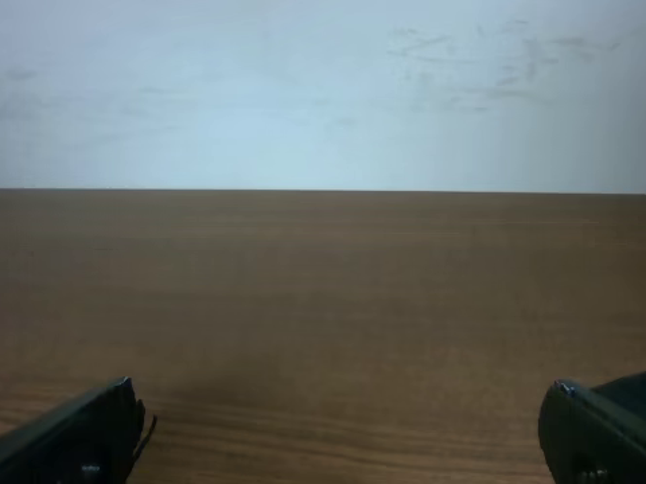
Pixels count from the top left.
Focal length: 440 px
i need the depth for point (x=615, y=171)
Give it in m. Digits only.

0.562

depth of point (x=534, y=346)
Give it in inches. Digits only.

13.4

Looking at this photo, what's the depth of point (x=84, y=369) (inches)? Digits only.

13.9

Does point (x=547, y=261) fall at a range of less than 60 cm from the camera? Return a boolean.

True

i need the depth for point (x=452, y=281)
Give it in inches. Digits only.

16.6

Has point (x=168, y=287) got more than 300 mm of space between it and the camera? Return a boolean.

True

